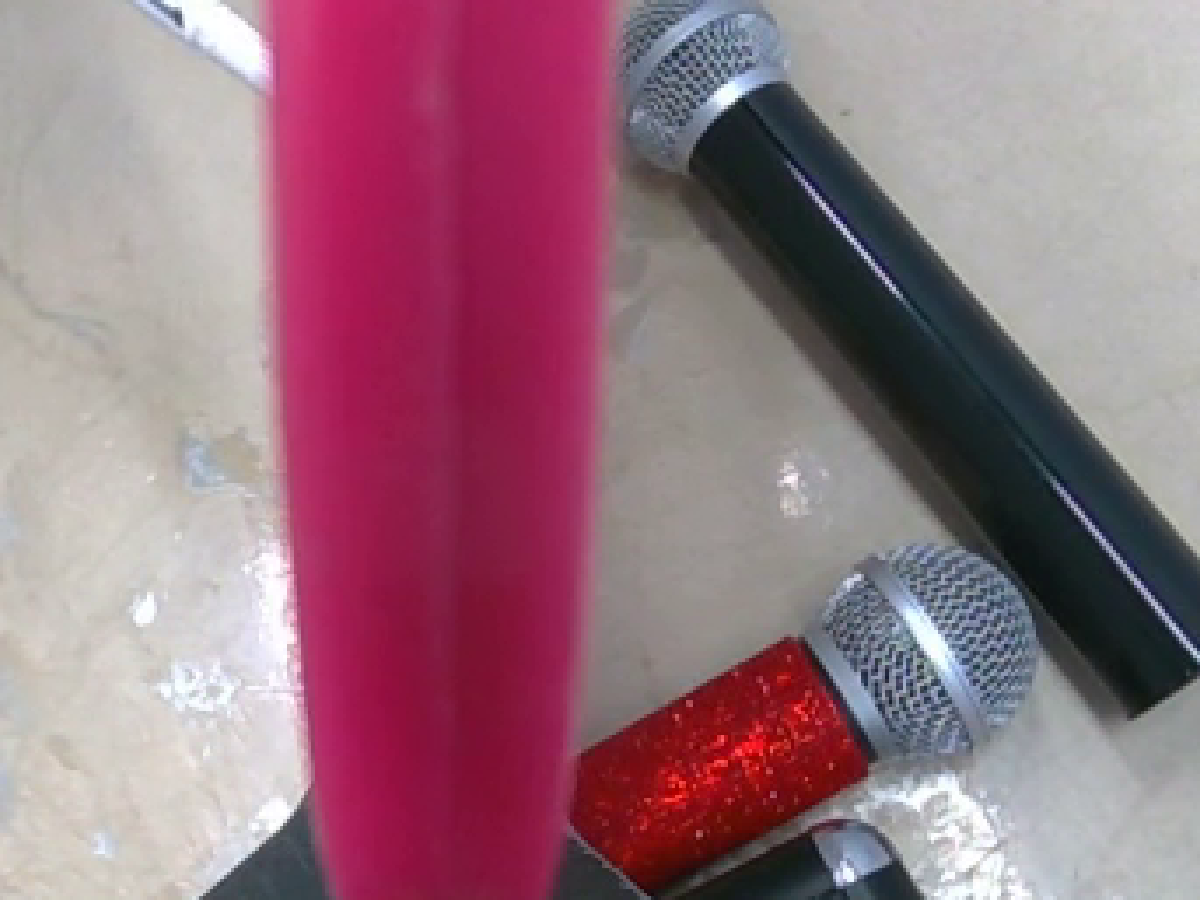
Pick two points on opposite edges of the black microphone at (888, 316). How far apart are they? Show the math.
Real size ≈ 22.1 cm
Opposite edges: (644, 9), (1183, 685)
Size in pixels = sqrt((1183 - 644)^2 + (685 - 9)^2) = 865 px
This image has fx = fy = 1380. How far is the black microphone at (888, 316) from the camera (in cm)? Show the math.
Depth = focal length * real size / size in pixels = 1380 * 22.1 / 865 = 35.3 cm
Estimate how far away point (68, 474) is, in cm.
43.7
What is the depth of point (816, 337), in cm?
38.3
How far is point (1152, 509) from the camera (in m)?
0.325
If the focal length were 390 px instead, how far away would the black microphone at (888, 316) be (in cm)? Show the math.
Depth = focal length * real size / size in pixels = 390 * 22.1 / 865 = 10.0 cm
